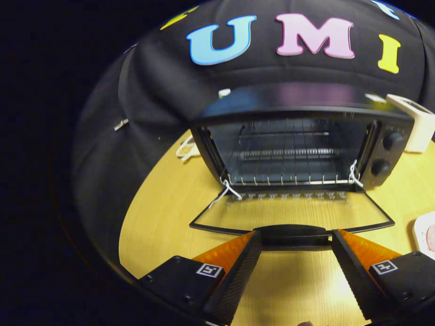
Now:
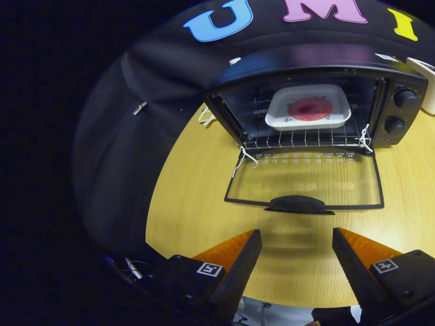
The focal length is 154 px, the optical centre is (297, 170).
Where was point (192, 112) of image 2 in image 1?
[170, 144]
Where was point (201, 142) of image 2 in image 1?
[177, 177]
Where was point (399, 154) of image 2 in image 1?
[383, 195]
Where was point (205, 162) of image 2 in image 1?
[180, 200]
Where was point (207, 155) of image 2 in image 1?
[183, 193]
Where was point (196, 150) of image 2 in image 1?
[171, 186]
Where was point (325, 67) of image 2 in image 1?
[325, 110]
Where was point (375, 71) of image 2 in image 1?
[369, 115]
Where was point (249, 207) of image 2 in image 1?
hidden
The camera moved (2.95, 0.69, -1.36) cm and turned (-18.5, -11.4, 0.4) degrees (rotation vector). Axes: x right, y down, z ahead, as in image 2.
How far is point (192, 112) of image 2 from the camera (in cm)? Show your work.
In image 1: (170, 144)
Lens distortion: too large to triangulate
Depth by eye: about 67.8 cm
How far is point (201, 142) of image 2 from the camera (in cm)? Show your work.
In image 1: (177, 177)
Lens distortion: too large to triangulate
Depth by eye: about 39.9 cm
